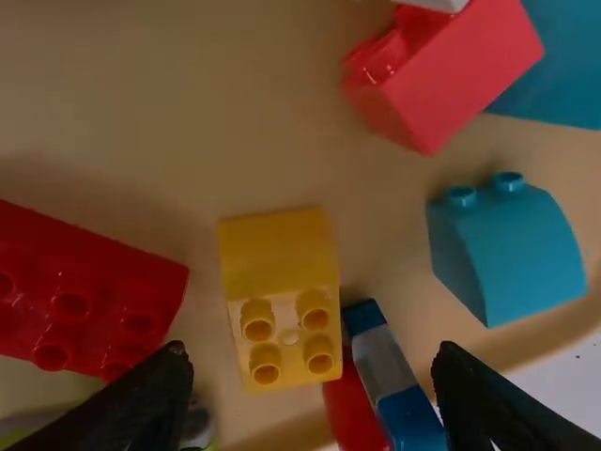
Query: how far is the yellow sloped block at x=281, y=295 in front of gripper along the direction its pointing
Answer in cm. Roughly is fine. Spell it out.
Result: One centimetre.
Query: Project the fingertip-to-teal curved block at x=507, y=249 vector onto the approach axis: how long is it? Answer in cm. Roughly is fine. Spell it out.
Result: Two centimetres.
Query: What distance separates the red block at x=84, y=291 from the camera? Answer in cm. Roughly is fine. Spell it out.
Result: Nine centimetres.
